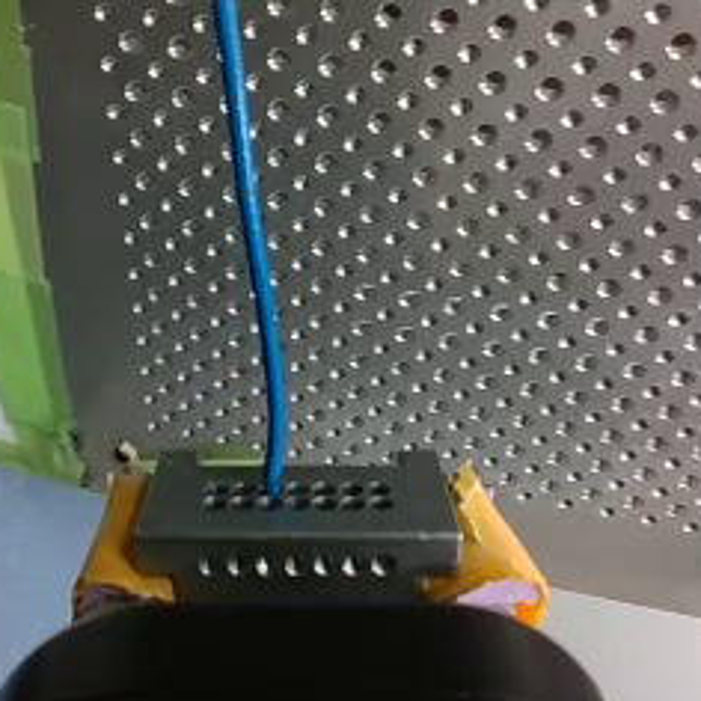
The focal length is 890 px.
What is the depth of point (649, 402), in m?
0.403
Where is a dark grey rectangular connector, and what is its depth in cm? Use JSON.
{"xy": [343, 542], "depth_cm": 11.3}
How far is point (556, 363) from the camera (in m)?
0.402
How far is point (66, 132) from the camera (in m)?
0.384
